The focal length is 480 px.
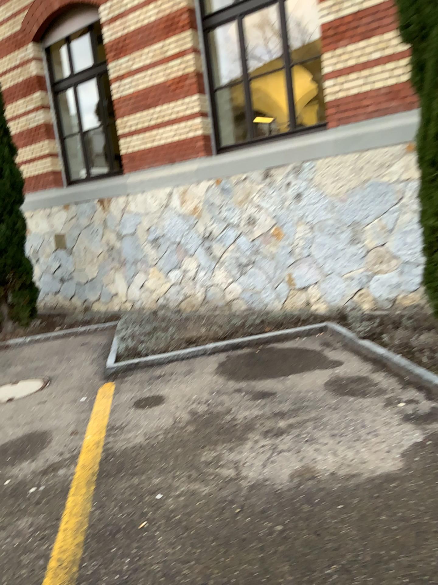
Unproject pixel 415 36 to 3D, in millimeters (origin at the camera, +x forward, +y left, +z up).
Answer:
(3168, -1295, 1636)

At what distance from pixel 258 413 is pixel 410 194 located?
272 cm

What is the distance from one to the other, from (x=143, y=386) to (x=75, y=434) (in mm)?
853

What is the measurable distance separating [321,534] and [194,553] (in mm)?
537

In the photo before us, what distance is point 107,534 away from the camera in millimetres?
2244

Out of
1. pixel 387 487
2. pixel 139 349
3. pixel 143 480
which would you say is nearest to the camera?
pixel 387 487

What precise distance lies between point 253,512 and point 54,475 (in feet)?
4.36

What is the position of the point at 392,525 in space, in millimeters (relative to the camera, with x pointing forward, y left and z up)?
(2002, -724, -992)

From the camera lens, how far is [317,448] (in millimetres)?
2713

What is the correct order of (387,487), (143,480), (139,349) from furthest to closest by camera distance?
(139,349), (143,480), (387,487)

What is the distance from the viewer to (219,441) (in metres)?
2.99

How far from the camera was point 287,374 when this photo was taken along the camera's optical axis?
3.95 m

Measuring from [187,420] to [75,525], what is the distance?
3.81 ft

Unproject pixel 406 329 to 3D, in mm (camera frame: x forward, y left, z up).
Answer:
(3877, -1511, -345)

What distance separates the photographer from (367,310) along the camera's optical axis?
4703 mm

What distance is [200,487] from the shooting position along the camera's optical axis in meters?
2.53

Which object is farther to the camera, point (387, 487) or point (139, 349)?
point (139, 349)

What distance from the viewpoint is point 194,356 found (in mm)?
4777

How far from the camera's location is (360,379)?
3594 mm

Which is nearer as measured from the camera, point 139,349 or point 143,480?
point 143,480

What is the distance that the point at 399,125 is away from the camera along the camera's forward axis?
4914mm

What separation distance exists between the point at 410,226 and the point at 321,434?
2.64 metres
